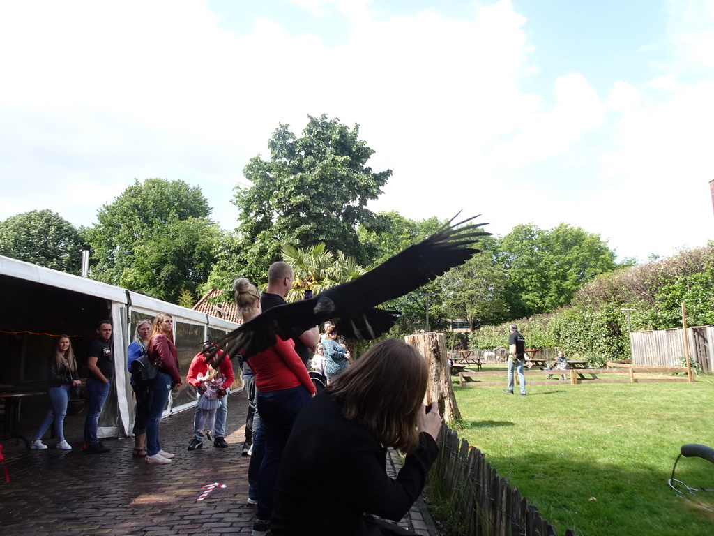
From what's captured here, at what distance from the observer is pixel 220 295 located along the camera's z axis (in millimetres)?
25938

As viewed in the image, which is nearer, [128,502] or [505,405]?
[128,502]

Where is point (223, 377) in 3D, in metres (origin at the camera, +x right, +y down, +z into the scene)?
(-1.86, 1.53, 6.86)

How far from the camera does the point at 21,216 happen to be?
42.1m

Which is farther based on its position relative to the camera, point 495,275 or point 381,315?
point 495,275

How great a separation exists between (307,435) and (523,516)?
171cm

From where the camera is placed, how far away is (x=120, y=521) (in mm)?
4262

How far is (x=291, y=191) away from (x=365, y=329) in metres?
21.7

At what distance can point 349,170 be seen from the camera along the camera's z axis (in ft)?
85.6

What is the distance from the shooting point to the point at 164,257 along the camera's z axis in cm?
3906

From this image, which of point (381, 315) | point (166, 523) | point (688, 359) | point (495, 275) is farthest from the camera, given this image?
point (495, 275)

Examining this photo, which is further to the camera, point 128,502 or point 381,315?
point 128,502

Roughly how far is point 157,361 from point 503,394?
9541 millimetres

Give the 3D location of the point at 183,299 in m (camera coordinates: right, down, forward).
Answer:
(-11.34, 2.02, 32.09)

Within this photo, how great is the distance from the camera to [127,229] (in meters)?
41.0

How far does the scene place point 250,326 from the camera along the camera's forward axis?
2.86m

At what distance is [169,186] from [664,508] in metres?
44.6

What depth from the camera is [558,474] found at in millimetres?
5461

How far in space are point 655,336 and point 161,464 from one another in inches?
771

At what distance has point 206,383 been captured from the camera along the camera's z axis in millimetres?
7270

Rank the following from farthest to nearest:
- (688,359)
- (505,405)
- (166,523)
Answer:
(688,359)
(505,405)
(166,523)

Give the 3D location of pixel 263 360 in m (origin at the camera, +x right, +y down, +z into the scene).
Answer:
(-0.67, 0.66, 3.51)

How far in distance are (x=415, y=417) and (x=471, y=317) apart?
5338cm
